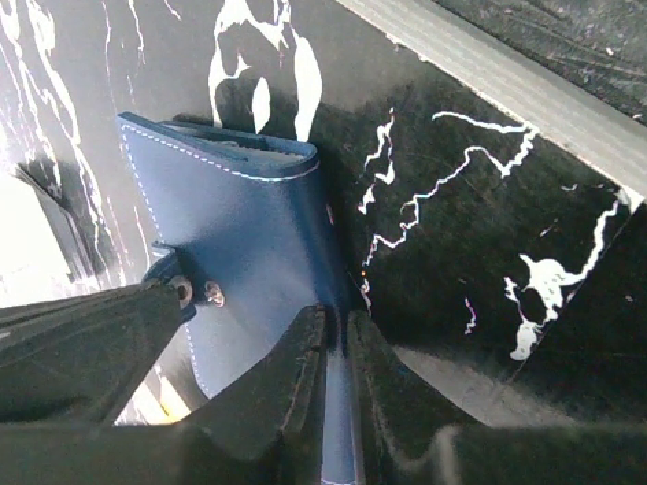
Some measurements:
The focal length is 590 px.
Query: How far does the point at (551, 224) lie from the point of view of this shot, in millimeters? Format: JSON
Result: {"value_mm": 93}
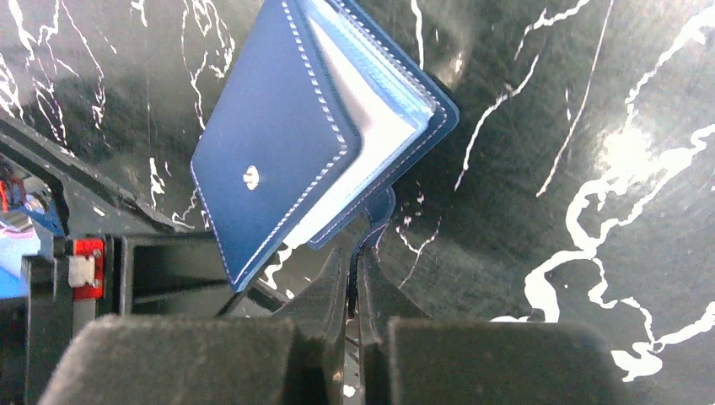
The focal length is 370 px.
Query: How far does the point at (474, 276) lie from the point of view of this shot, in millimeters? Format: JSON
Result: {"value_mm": 163}
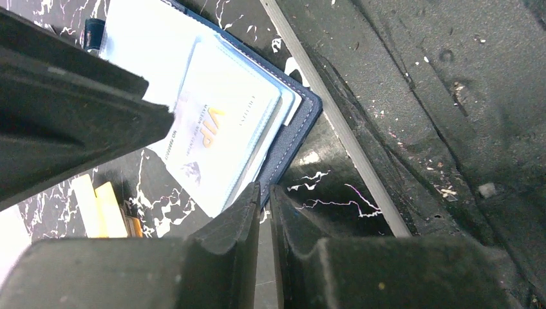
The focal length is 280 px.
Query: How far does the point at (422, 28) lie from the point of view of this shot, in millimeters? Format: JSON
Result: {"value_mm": 104}
